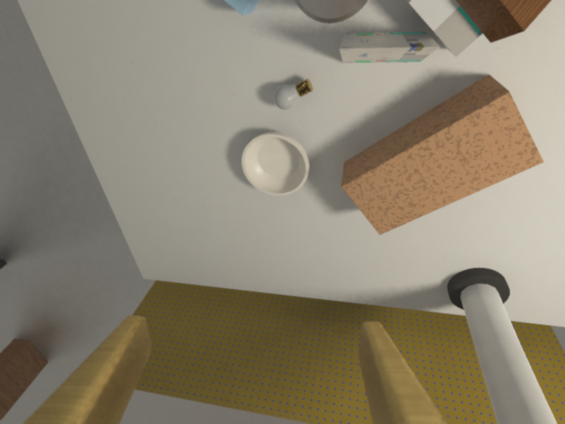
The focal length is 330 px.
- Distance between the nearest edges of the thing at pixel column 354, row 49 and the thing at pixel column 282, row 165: 11 cm
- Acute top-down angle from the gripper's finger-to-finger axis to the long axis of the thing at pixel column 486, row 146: 41 deg
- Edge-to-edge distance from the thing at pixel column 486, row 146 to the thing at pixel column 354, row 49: 6 cm
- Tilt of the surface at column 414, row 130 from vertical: 0 deg
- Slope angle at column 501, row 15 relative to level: 61 deg
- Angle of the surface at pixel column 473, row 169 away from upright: 90 deg
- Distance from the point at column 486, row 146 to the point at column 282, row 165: 26 cm
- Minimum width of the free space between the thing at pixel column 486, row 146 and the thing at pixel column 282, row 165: 5 cm
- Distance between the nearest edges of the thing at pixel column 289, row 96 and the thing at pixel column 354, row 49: 4 cm
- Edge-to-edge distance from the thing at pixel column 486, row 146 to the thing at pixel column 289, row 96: 11 cm
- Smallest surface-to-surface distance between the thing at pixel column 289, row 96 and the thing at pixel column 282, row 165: 3 cm
